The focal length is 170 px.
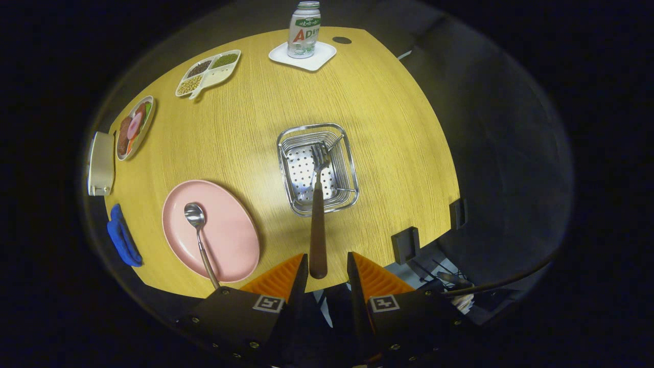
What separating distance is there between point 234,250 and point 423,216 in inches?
14.38

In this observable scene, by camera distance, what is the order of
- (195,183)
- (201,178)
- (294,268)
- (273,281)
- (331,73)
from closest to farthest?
(273,281) < (294,268) < (195,183) < (201,178) < (331,73)

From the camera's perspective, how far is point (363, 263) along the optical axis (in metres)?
0.122

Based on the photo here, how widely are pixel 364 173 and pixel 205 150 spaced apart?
29.5cm

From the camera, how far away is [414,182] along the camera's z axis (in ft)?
0.977

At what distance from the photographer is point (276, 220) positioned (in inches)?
10.14

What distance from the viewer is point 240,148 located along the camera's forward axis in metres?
0.247

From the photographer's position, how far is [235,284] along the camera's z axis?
0.801 ft

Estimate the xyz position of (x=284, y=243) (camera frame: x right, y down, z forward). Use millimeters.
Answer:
(-76, 100, 260)

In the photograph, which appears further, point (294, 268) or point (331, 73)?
point (331, 73)

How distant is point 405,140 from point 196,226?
42.5 cm

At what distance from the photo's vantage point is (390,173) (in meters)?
0.288

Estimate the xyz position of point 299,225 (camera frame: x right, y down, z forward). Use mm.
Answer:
(-51, 64, 264)

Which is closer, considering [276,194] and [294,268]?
[294,268]

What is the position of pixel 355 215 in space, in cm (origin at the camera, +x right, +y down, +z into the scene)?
(4.3, 4.9, 28.0)

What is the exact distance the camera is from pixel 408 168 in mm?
295

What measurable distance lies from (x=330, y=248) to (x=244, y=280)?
0.614 ft

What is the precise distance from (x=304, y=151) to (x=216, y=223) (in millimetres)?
205

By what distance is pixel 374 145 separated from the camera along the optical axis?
283 millimetres

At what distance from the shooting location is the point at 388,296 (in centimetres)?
6.9

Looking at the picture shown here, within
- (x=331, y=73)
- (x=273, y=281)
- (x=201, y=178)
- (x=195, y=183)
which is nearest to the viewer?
(x=273, y=281)

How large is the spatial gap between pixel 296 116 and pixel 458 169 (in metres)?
0.397

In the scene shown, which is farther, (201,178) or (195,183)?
(201,178)
